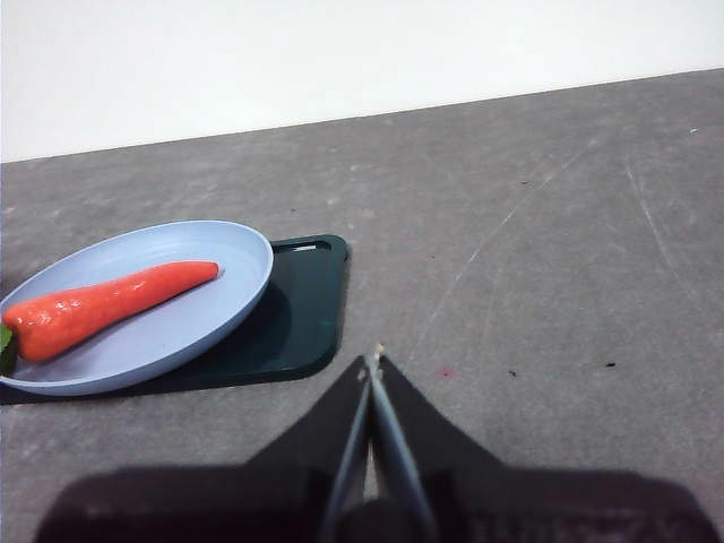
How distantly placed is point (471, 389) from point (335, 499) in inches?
8.28

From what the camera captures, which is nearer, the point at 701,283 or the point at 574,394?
the point at 574,394

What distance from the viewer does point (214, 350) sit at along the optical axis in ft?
1.078

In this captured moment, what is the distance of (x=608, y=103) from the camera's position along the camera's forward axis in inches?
24.67

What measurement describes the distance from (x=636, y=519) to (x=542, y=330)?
0.265 meters

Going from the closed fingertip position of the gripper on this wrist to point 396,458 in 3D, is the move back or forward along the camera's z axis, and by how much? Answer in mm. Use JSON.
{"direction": "back", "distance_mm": 32}

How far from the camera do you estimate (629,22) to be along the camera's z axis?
65.4 cm

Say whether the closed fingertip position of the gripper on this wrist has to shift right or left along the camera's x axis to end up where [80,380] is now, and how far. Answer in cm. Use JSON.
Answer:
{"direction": "left", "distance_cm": 15.9}

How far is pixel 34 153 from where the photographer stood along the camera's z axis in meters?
0.788

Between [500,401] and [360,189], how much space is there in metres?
0.306

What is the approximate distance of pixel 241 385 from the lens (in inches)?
12.10

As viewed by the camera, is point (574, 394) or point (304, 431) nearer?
point (304, 431)

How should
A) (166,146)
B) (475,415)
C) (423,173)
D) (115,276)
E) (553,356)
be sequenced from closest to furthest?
(475,415)
(553,356)
(115,276)
(423,173)
(166,146)

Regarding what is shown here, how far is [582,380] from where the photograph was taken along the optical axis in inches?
10.68

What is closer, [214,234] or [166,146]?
[214,234]

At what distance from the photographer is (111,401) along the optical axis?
12.29 inches

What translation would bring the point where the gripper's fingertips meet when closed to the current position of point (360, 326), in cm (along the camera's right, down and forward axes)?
(-0.8, 0.8, 21.5)

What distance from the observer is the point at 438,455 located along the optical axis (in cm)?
8.2

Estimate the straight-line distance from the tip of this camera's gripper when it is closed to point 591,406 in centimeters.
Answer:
17.7

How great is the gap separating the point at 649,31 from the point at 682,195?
1.191 feet

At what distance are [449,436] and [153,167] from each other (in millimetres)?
679

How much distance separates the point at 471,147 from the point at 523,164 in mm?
79

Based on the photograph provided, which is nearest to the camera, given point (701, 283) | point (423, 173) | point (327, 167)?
point (701, 283)

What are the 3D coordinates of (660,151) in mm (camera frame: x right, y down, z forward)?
(276, -114, 490)

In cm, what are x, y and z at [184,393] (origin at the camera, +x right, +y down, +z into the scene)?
(-11.2, 7.4, 30.8)

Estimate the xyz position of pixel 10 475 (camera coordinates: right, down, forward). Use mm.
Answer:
(-194, 111, 274)

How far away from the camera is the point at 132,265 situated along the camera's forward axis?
0.422 meters
